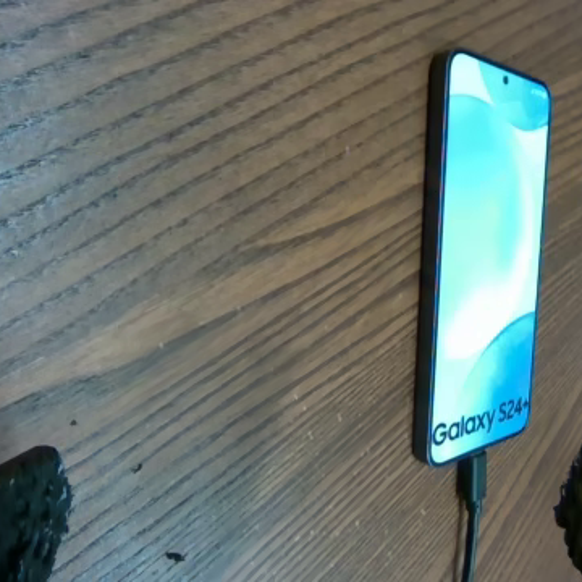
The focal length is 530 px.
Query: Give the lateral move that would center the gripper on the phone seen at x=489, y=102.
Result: Estimate: 6.3 cm right.
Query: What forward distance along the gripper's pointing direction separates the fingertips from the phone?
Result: Close to 14.3 cm.
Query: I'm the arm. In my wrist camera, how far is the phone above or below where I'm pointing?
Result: Jog 4.9 cm up.
